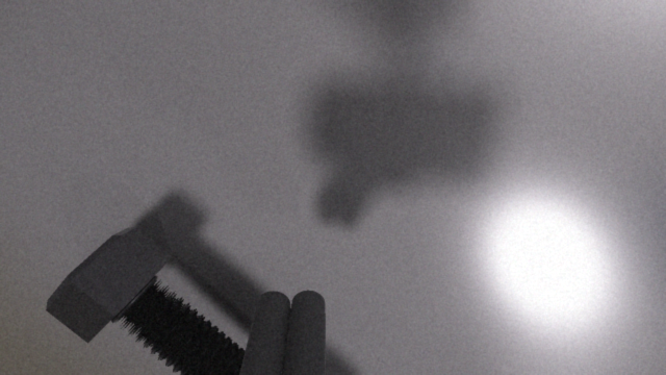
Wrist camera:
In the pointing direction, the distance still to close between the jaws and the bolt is twenty millimetres.
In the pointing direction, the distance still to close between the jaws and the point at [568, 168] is fourteen millimetres.
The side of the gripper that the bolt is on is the left.
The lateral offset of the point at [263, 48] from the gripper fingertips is seven millimetres to the left.
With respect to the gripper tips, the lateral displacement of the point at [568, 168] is seventy-three millimetres to the right.
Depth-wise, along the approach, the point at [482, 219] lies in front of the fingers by eighteen millimetres.
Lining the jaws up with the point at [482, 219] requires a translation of fifty-four millimetres to the right and eighteen millimetres up.
